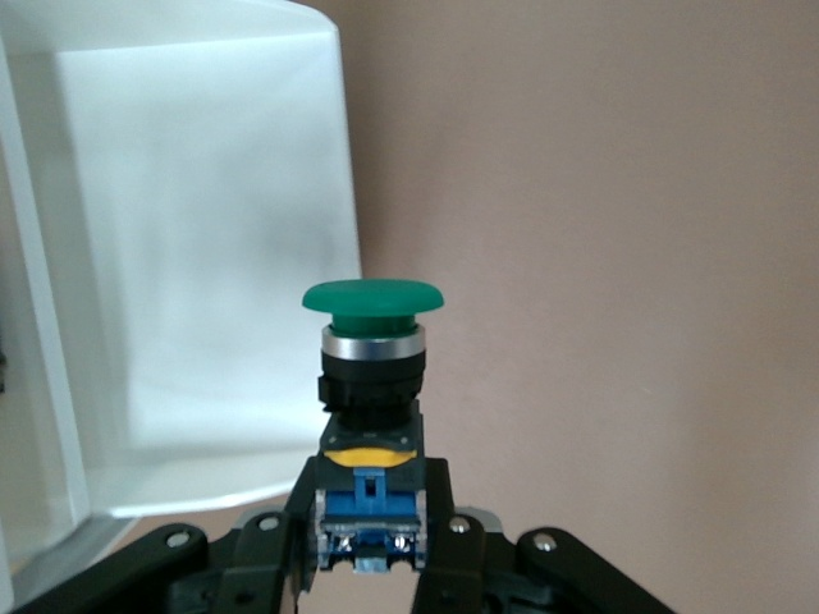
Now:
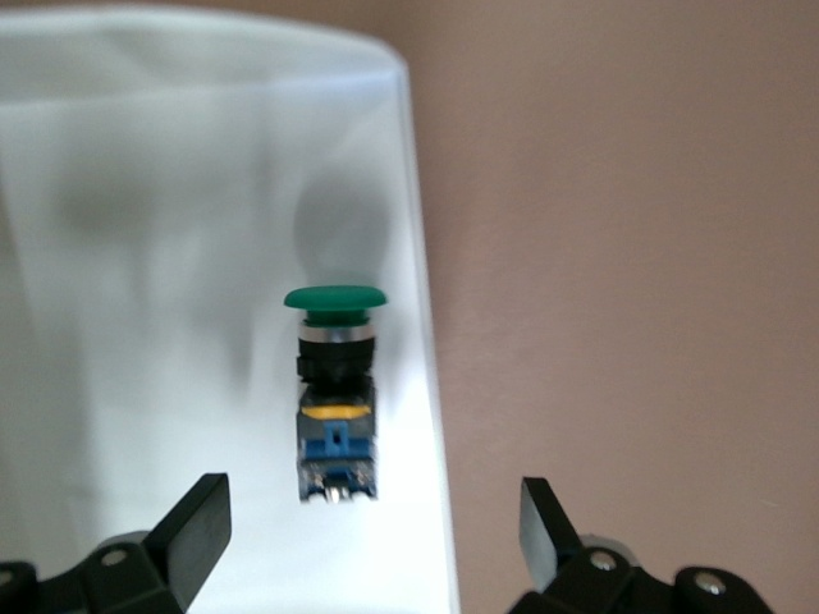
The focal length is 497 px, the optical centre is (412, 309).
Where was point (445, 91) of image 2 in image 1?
[388, 55]
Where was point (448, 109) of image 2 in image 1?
[390, 69]
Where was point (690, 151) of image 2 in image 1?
[581, 103]
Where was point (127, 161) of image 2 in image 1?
[148, 90]
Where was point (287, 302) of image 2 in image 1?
moved
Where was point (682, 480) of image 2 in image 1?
[581, 370]
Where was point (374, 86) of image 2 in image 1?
[319, 40]
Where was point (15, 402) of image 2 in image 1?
[67, 258]
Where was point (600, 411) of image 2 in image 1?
[512, 310]
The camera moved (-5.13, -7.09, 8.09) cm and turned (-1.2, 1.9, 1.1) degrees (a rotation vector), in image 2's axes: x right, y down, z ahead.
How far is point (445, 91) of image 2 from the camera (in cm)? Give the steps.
In image 1: (388, 55)
Lens distortion: small
Without the rotation = (388, 55) rotated by (1.2, -1.9, -1.1) degrees = (366, 42)
Shift in x = 366 − 445 = -79 px
Pixels from centre = 366 − 412 = -46 px
Depth = (focal length × move right − pixels from centre × move ahead) / shift = (497 × (-5.13) − (-46) × 8.09) / (-79) = (-2549.61 − (-372.14)) / (-79) = -2177.47 / (-79) = 27.6 cm
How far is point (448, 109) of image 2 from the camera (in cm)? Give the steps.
In image 1: (390, 69)
Lens distortion: small
Without the rotation = (390, 69) rotated by (1.2, -1.9, -1.1) degrees = (368, 56)
Shift in x = 368 − 448 = -80 px
Pixels from centre = 368 − 412 = -44 px
Depth = (focal length × move right − pixels from centre × move ahead) / shift = (497 × (-5.13) − (-44) × 8.09) / (-80) = (-2549.61 − (-355.96)) / (-80) = -2193.65 / (-80) = 27.4 cm
